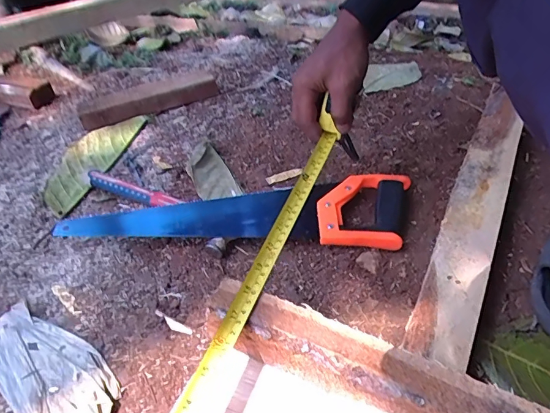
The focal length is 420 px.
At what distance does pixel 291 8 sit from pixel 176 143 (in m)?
2.249

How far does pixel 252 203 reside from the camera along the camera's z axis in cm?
56.4

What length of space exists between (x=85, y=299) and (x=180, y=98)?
44.8 centimetres

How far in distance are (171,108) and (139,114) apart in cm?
6.4

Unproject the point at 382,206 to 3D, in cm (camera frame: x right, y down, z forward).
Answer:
(14.5, 0.0, 56.1)

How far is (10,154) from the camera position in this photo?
28.35 inches

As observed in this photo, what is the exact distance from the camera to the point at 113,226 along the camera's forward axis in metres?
0.529

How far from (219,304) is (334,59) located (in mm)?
292

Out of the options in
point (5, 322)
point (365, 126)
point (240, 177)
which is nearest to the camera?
point (5, 322)

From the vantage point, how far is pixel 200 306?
1.583ft

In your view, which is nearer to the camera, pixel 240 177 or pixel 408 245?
pixel 408 245

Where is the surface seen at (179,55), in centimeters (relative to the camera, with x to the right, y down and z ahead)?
(-24.1, -37.9, 104.3)

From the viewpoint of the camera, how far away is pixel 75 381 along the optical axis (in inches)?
16.66

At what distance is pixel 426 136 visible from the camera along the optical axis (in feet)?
2.306

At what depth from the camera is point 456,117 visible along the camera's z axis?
745 millimetres

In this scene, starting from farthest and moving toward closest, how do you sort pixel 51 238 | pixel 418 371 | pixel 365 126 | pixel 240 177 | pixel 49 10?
pixel 49 10 → pixel 365 126 → pixel 240 177 → pixel 51 238 → pixel 418 371

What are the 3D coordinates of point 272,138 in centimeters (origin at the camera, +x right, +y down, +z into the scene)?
(-0.5, -11.6, 71.5)

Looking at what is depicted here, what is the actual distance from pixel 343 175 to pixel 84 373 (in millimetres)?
430

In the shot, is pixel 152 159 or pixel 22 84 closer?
pixel 152 159

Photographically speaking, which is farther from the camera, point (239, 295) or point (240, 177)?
point (240, 177)

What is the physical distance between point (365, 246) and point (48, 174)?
52.3 centimetres

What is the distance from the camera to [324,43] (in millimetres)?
484

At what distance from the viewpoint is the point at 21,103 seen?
2.720 feet
